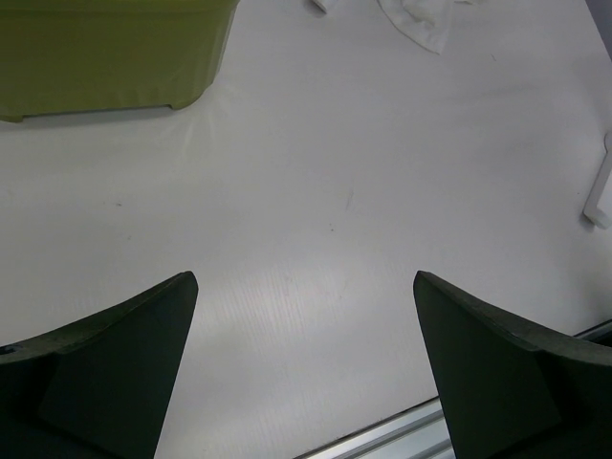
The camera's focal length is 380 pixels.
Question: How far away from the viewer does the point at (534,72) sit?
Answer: 593 millimeters.

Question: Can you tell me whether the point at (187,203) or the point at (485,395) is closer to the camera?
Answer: The point at (485,395).

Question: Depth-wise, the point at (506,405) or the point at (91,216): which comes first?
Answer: The point at (506,405).

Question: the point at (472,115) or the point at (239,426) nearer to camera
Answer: The point at (239,426).

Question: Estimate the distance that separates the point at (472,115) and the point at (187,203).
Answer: 406 millimeters.

